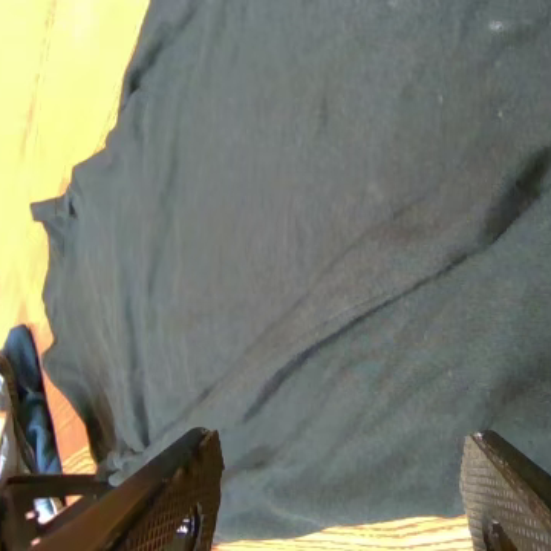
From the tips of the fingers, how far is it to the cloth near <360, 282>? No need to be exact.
I'd put it at 0.11 m.

